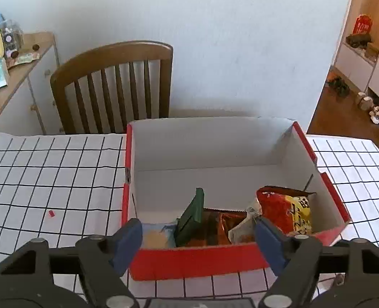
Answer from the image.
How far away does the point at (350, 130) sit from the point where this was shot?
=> Approximately 1948 mm.
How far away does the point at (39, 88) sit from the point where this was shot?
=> Approximately 816 mm.
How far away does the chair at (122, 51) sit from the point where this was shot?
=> Approximately 858 mm.
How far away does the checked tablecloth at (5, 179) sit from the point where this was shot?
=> Approximately 435 mm.
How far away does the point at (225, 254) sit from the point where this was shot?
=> Approximately 278 mm.
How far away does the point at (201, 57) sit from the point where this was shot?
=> Approximately 1104 mm.
